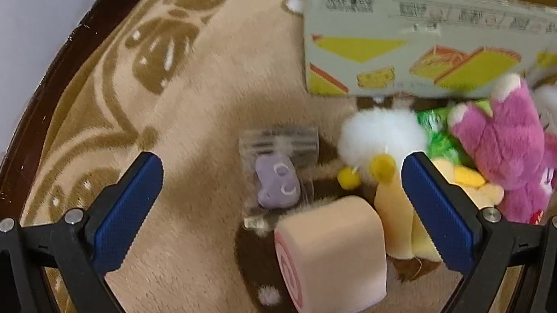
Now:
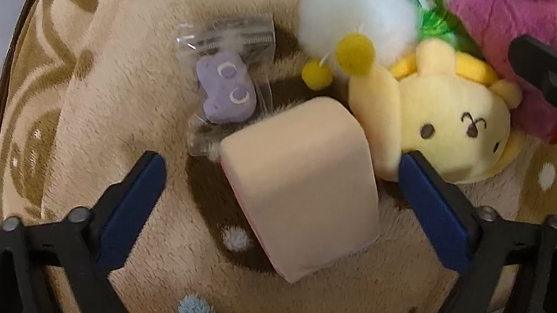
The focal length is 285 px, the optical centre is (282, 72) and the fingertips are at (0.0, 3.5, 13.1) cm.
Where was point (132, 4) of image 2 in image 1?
[197, 97]
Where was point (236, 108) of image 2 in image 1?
[285, 198]
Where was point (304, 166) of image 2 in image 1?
[340, 243]
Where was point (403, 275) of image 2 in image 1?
out of view
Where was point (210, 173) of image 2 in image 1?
[256, 245]
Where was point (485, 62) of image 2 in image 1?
[476, 171]
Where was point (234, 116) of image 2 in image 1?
[282, 203]
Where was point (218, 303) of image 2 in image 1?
out of view
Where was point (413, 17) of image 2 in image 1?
[424, 140]
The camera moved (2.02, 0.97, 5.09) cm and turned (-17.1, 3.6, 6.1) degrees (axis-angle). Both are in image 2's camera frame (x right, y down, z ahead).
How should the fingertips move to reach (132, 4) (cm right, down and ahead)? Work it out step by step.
Same point in image 1: (197, 97)
Lens distortion: too large to triangulate
Depth ≈ 18.6 cm
Right of the camera ≈ -11.2 cm
Down from the camera ≈ -5.1 cm
From the fingertips = (right, down, depth) − fingertips = (-11.2, -5.1, 18.6) − (0.0, 3.5, 13.1) = (-11.2, -8.6, 5.5) cm
Between the fingers? no
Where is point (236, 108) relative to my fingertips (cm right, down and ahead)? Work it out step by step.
Same point in image 1: (285, 198)
Lens distortion: too large to triangulate
Depth ≈ 15.0 cm
Right of the camera = (x − centre x) × depth ÷ focal length = (236 − 282) × 15.0 ÷ 285 = -2.4 cm
Down from the camera = (y − centre y) × depth ÷ focal length = (108 − 72) × 15.0 ÷ 285 = 1.9 cm
From the fingertips = (right, down, depth) − fingertips = (-2.4, 1.9, 15.0) − (0.0, 3.5, 13.1) = (-2.4, -1.6, 1.9) cm
Between the fingers? no
